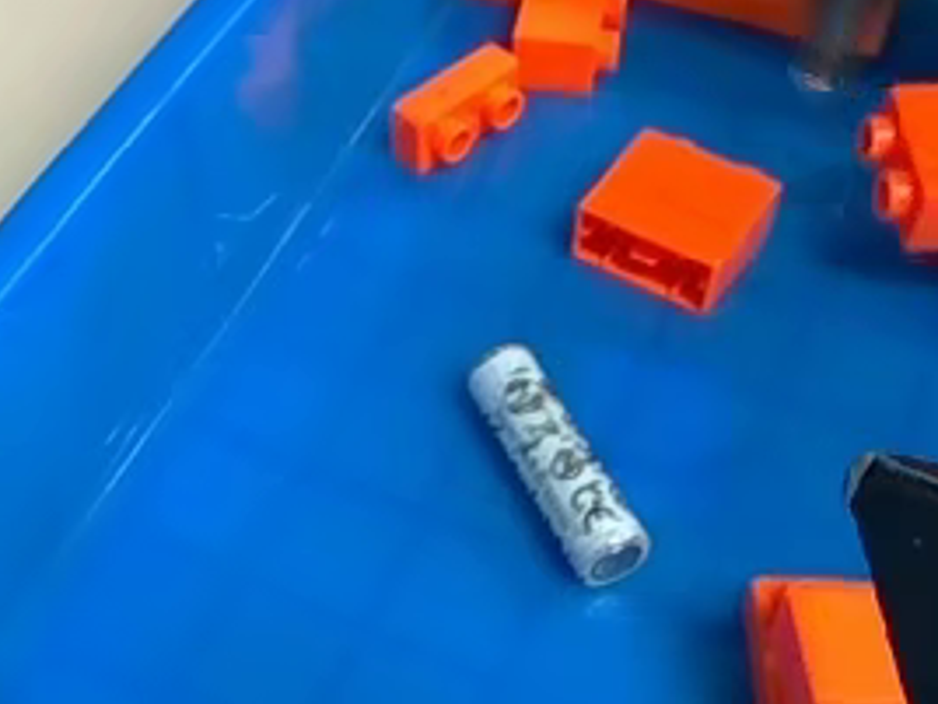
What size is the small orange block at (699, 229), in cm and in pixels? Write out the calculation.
Physical size ≈ 3.1 cm
Opposite edges: (601, 185), (754, 254)
Size in pixels = √((754 − 601)² + (254 − 185)²) = 168 px
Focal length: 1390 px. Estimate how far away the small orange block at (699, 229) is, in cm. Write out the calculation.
Distance = focal length × physical size ÷ size in pixels = 1390 × 3.1 ÷ 168 = 25.6 cm
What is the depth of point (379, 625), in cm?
22.5
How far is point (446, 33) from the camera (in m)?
0.312
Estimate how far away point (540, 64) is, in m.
0.293
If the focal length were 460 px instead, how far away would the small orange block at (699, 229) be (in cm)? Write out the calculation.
Distance = focal length × physical size ÷ size in pixels = 460 × 3.1 ÷ 168 = 8.5 cm
